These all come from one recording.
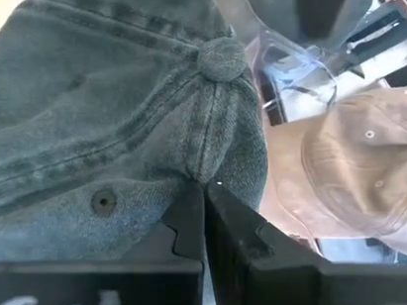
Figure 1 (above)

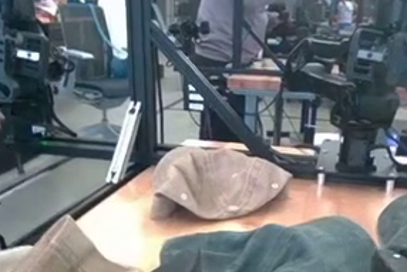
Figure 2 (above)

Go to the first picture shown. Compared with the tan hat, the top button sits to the left in the photo.
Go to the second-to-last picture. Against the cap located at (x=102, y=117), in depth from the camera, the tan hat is farther.
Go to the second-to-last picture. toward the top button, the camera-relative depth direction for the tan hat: closer
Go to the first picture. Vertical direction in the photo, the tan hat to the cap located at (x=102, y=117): up.
